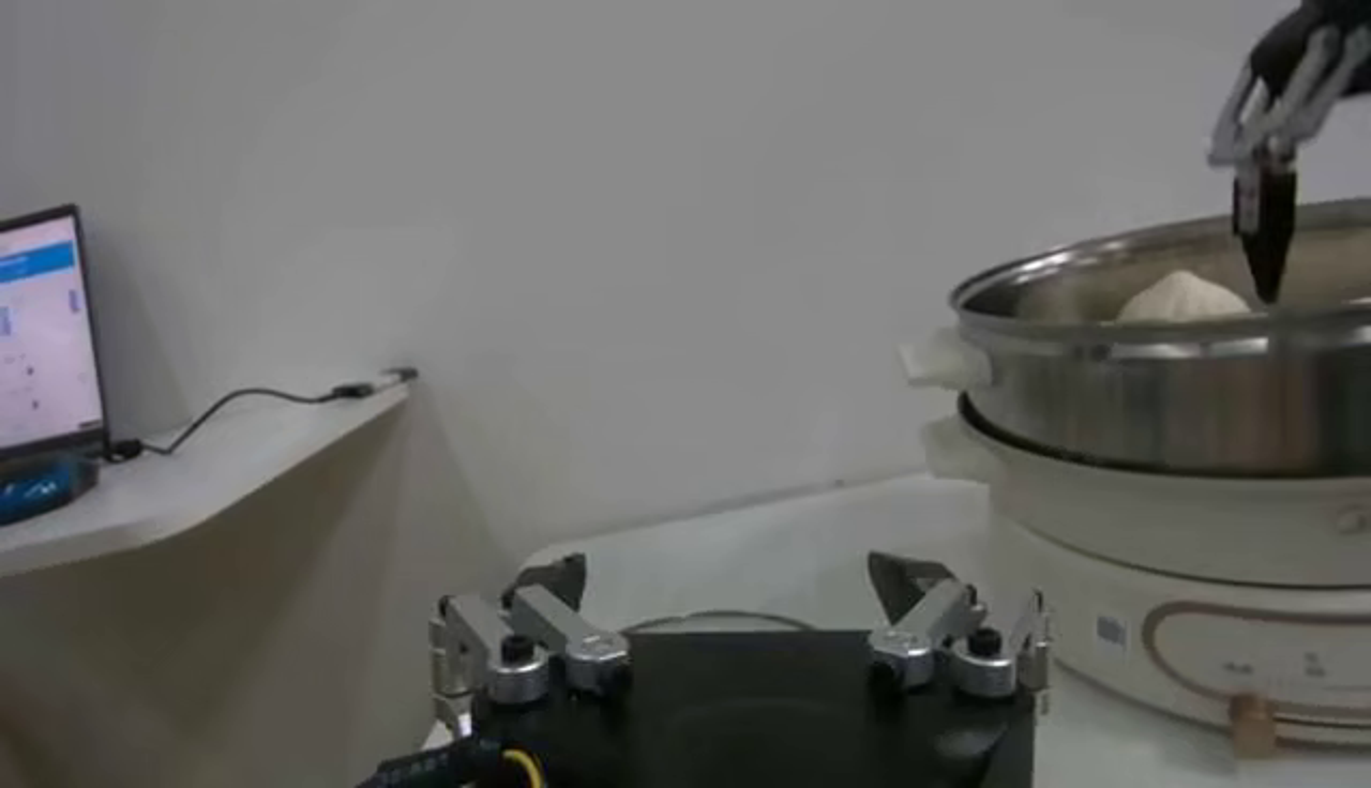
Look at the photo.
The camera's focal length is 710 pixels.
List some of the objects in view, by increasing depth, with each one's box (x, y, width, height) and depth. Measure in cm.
stainless steel steamer basket: [951, 199, 420, 279]; 28.0 cm
white electric steamer pot: [904, 201, 467, 548]; 31.8 cm
white steamed bun: [1116, 270, 135, 51]; 44.7 cm

